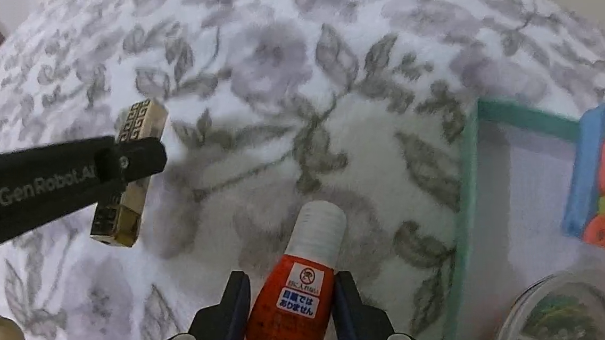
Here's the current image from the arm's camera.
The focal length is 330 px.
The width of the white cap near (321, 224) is 20mm.
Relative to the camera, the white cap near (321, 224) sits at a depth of 129mm.
